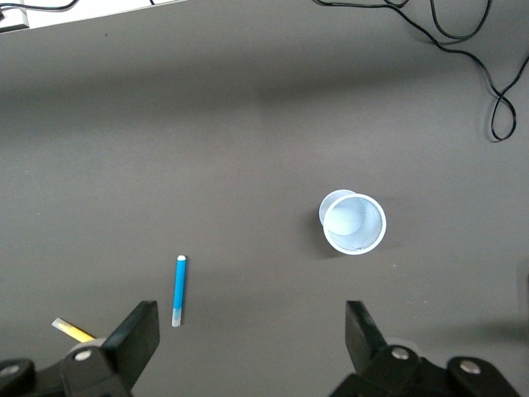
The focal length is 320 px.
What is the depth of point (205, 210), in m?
0.575
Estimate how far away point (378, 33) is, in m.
0.533
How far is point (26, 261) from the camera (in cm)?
60.5
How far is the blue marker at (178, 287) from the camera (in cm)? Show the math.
Real size ~ 13.5 cm
Edges: (176, 326), (181, 255)
Size in pixels = sqrt((181 - 176)**2 + (326 - 255)**2) = 71 px
Depth = focal length * real size / size in pixels = 320 * 13.5 / 71 = 60.8 cm
